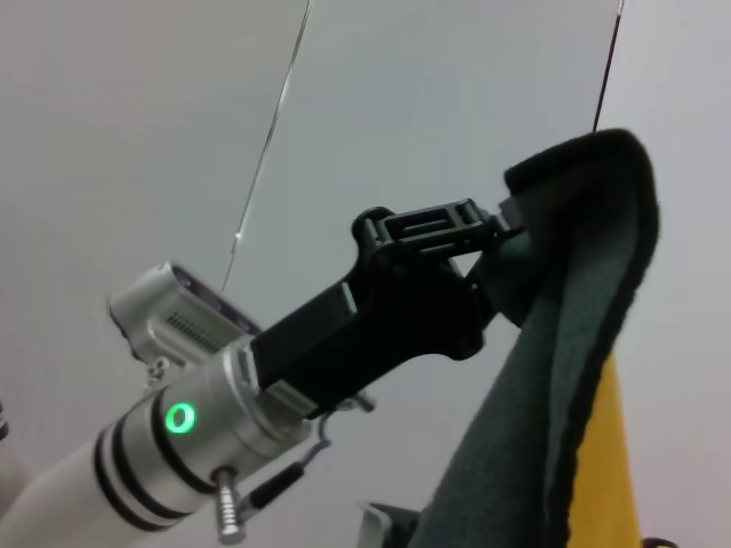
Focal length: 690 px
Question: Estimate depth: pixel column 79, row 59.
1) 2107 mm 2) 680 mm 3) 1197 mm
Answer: 2

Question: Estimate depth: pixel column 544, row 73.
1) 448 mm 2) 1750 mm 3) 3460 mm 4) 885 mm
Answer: 4

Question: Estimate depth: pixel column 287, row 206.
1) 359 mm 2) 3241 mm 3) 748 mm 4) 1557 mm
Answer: 3

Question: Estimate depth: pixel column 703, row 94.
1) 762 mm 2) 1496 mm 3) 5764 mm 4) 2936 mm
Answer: 1

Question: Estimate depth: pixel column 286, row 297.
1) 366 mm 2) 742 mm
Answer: 2

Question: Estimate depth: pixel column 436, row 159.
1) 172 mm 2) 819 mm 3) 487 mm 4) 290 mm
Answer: 2

